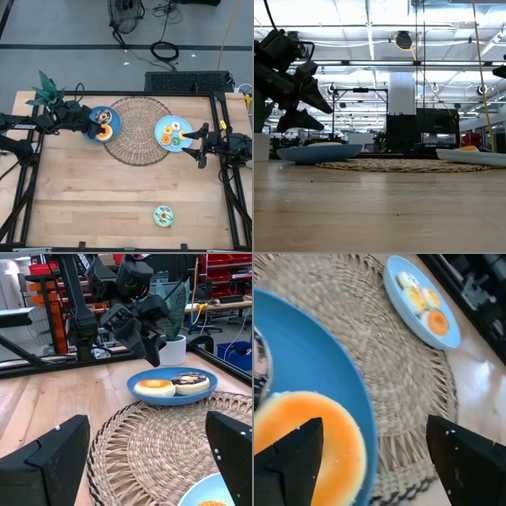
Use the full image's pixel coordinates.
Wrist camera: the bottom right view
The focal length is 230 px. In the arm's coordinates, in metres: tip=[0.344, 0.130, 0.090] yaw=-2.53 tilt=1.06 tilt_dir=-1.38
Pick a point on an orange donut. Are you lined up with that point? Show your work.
Orange donut: pixel (339, 446)
Spot straight below the gripper: (326, 445)
Offset right in the image ≈ 0.010 m
Offset up in the image ≈ 0.002 m
Image right, in the arm's axes = (cos(yaw), sin(yaw)) = (cos(-2.53), sin(-2.53)) = (-0.819, -0.574)
Image up, in the arm's axes = (-sin(yaw), cos(yaw)) = (0.574, -0.819)
Move = offset right · image right + offset up · image up = 0.010 · (-0.819, -0.574) + 0.002 · (0.574, -0.819) = (-0.007, -0.007) m
Goal = tip + move = (0.344, 0.130) + (-0.007, -0.007) = (0.337, 0.123) m
Distance to move = √((-0.007)² + (-0.007)²) = 0.010 m
Lined up (within 0.02 m)? 0.010 < 0.02, so yes
